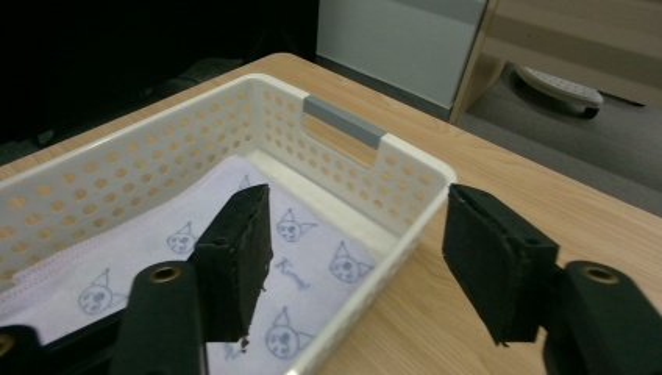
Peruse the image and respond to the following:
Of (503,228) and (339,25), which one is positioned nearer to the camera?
(503,228)

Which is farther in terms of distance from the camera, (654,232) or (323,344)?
(654,232)

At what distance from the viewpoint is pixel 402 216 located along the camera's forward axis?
0.896 ft

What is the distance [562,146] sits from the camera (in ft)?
4.48

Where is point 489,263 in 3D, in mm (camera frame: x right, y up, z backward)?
(36, -17, -77)

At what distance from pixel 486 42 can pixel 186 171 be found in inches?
48.27

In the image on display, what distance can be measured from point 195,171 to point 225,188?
0.100 feet

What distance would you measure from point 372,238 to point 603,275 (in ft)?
0.74

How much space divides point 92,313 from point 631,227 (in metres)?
0.45

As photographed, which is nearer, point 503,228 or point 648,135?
point 503,228

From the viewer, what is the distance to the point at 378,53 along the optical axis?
141.9 centimetres

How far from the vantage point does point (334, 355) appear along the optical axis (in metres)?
0.22

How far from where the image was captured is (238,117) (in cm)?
32.0

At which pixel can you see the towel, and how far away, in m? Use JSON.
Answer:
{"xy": [300, 271], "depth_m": 0.262}

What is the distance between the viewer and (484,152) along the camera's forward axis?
0.38 metres

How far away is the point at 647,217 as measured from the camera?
0.32m

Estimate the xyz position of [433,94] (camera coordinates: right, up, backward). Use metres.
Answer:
(0.427, 0.384, -1.407)

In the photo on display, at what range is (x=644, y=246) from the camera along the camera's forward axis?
29.7 centimetres
